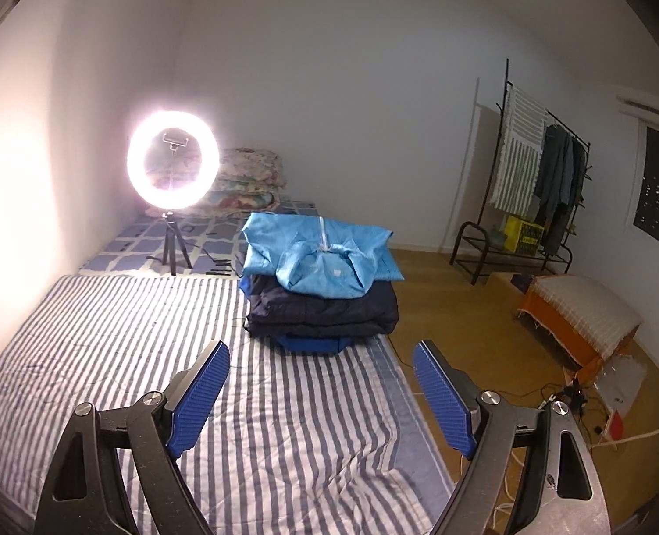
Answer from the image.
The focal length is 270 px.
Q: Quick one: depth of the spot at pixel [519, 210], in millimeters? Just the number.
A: 1751
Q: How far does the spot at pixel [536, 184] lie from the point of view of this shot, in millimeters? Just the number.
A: 1660
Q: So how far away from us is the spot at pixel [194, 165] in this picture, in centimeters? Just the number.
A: 62.3
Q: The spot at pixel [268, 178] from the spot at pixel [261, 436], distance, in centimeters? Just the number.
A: 113.0
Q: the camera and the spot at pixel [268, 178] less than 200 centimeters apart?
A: yes
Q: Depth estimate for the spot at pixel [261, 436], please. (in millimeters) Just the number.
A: 378
